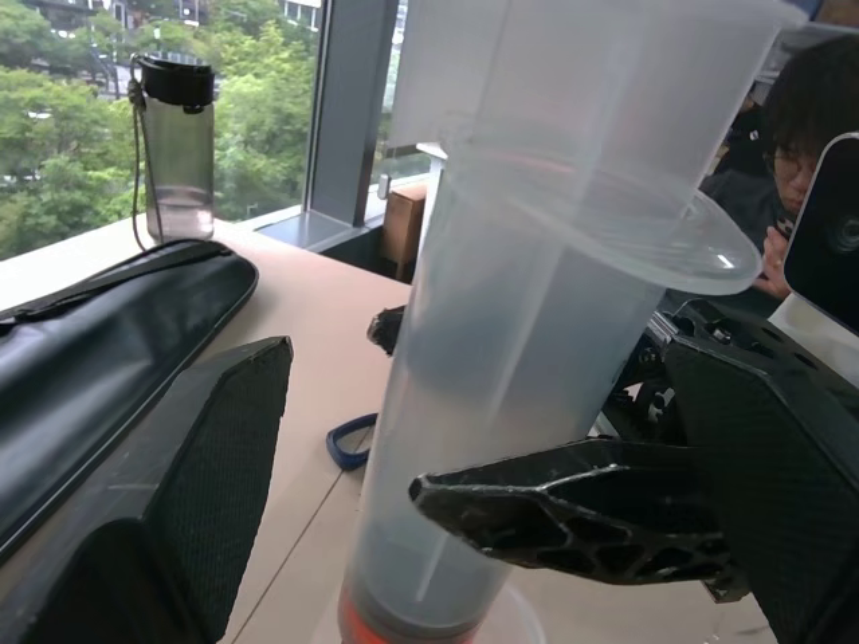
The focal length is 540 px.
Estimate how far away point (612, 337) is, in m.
0.089
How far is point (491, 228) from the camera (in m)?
0.081
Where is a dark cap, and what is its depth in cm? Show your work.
Pixel: (183, 83)
Edges: (142, 78), (213, 83)
Size in the image = √((213 − 142)² + (83 − 78)²) = 71 px
Physical size ≈ 6.3 cm
Distance from the camera = focal length × physical size / size in the image = 540 × 6.3 / 71 = 47.9 cm
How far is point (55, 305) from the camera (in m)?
0.390
